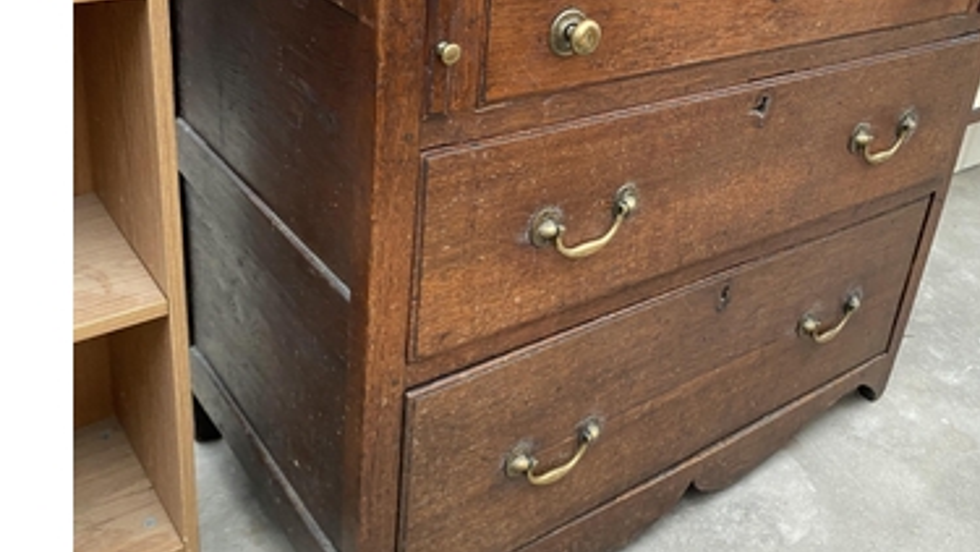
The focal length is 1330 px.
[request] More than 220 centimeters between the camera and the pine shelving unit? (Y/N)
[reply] N.
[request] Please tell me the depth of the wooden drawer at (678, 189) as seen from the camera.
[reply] The wooden drawer at (678, 189) is at a depth of 140 centimeters.
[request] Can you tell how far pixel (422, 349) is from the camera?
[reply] The z-distance from the camera to pixel (422, 349) is 127 centimeters.
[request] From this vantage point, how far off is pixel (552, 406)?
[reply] The picture puts pixel (552, 406) at a depth of 142 centimeters.
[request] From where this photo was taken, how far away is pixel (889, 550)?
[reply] The scene depth at pixel (889, 550) is 172 centimeters.
